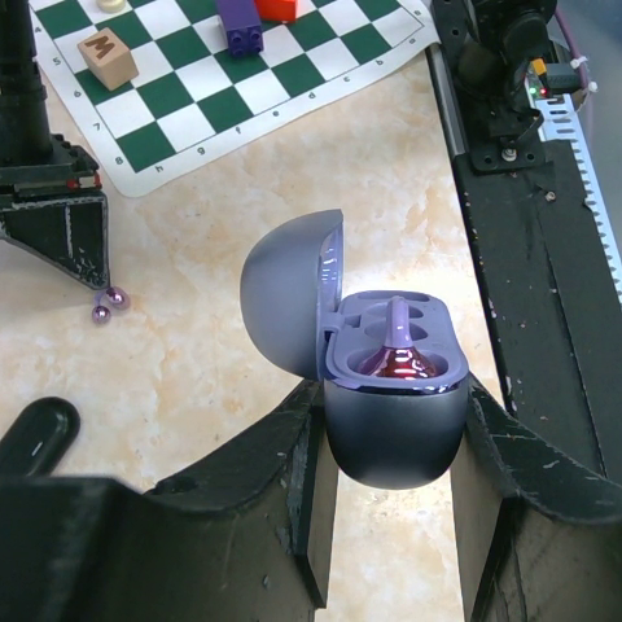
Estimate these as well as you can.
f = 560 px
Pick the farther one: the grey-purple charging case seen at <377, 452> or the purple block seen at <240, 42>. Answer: The purple block
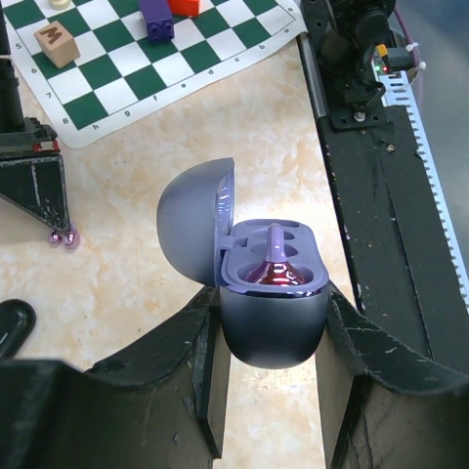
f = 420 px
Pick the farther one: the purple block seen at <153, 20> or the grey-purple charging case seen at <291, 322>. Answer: The purple block
